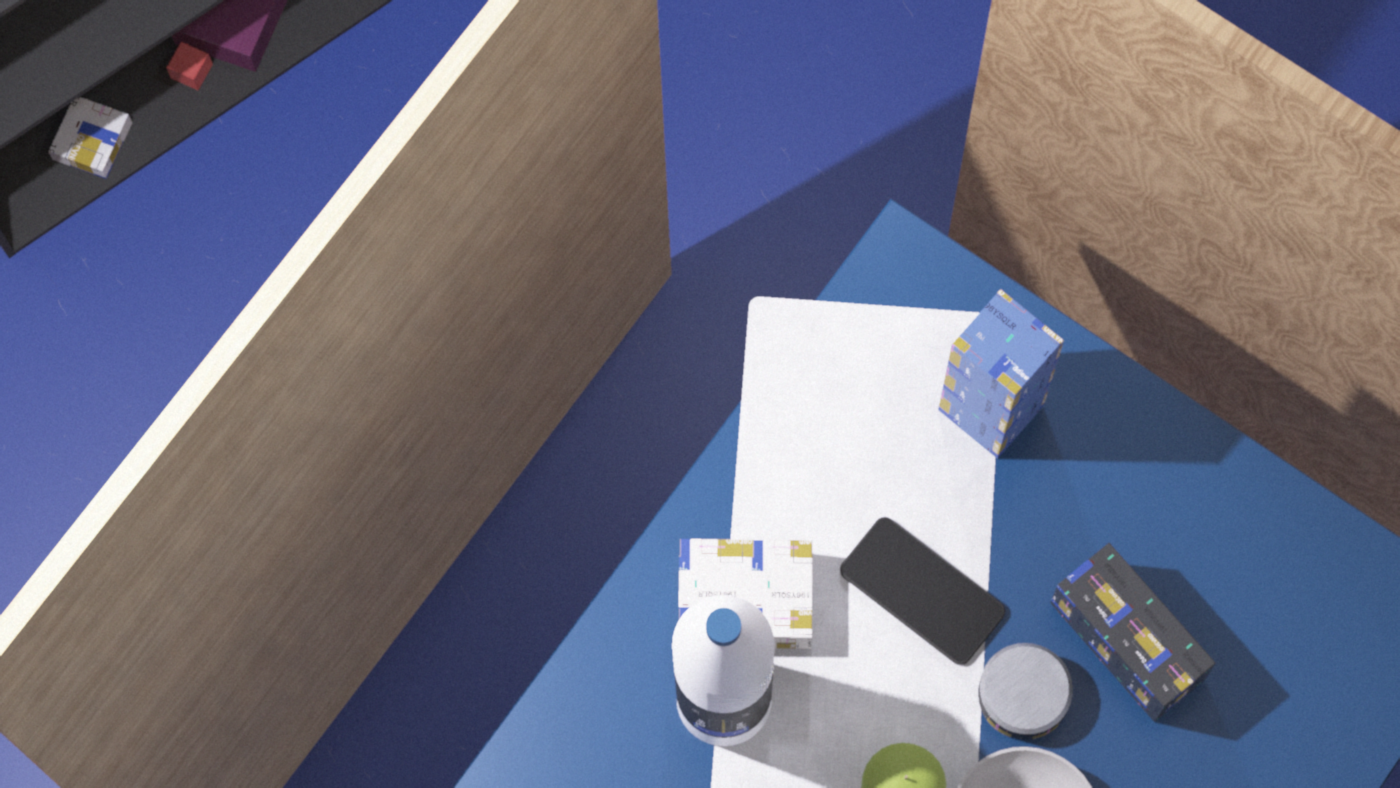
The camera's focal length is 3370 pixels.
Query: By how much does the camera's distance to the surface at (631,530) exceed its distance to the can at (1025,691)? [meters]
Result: 0.85 metres
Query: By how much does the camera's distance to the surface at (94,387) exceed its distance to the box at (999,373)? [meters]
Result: 1.00 metres
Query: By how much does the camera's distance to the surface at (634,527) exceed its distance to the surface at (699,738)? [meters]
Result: 0.83 metres
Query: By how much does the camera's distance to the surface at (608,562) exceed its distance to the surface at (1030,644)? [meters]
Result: 0.82 metres
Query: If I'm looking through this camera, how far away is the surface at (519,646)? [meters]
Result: 3.90 metres
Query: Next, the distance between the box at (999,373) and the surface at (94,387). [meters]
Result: 1.40 metres
